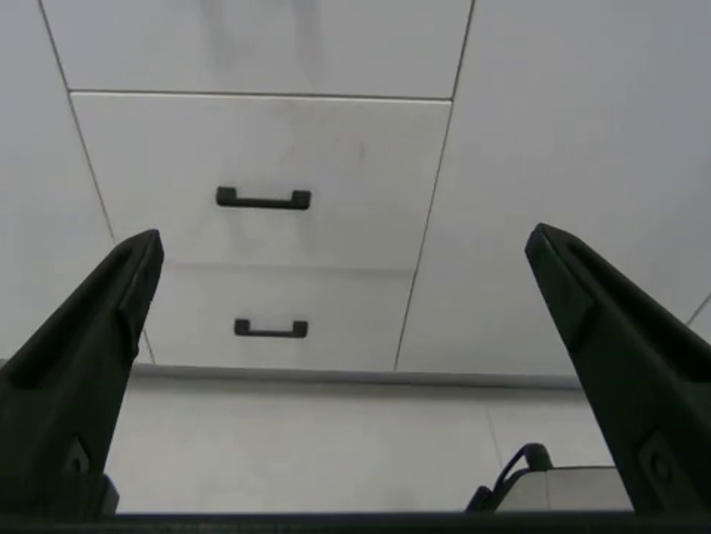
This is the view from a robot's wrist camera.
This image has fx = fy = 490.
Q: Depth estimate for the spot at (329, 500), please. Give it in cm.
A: 70.5 cm
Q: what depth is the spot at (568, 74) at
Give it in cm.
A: 47.3 cm
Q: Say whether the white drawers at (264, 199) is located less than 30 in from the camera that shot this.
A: yes
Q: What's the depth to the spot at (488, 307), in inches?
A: 26.1 in
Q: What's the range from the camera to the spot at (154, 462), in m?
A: 0.717 m
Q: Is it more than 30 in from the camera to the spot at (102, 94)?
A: no
